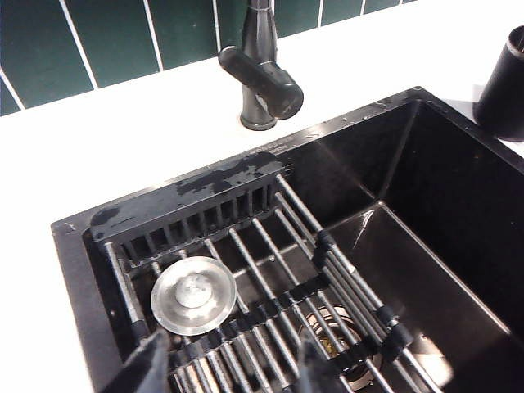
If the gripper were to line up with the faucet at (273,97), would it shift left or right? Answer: right
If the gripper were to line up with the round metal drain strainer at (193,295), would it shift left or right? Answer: left
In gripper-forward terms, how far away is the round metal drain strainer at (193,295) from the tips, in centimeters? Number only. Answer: 21.4
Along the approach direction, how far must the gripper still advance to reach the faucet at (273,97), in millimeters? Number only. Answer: 305
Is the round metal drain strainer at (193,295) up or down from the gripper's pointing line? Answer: down
